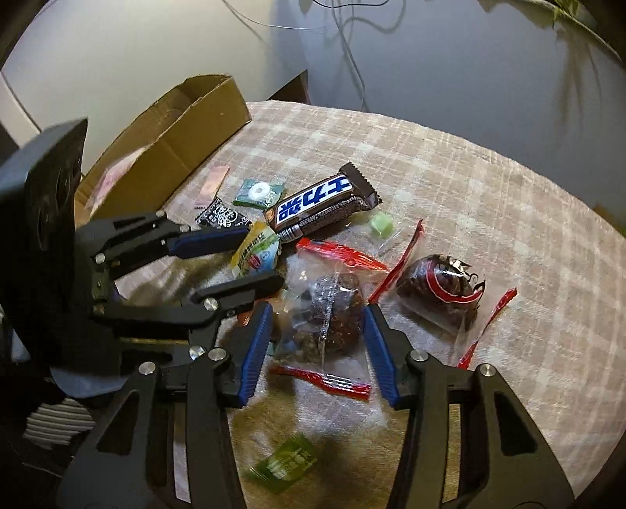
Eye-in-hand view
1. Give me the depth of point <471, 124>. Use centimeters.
about 45.0 cm
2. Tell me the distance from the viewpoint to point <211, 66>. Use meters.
about 0.353 m
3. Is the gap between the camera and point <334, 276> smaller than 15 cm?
yes
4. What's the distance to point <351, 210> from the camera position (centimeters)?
about 15.2 cm
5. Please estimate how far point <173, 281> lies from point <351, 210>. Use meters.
about 0.150 m
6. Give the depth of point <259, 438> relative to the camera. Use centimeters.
about 11.2 cm
